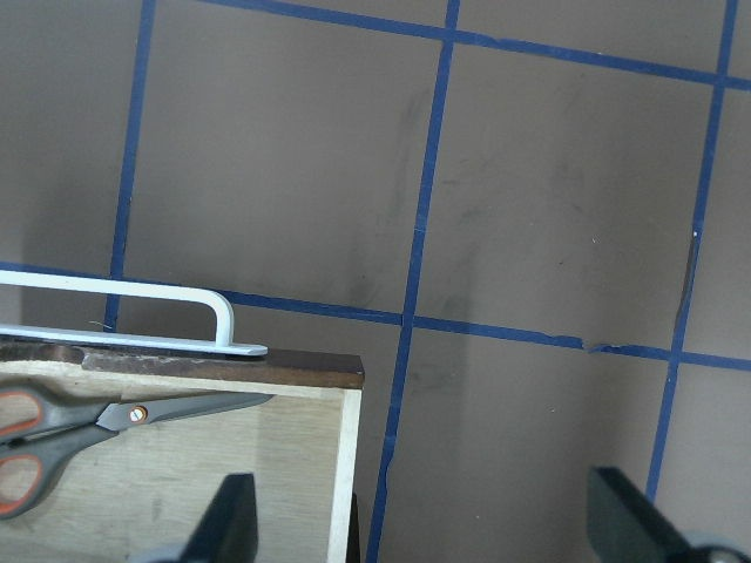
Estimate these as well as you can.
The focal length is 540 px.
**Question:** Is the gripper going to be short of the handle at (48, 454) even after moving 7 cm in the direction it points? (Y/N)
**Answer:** Y.

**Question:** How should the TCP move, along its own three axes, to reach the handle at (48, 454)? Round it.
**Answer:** Left 21 cm, down 6 cm, forward 16 cm.

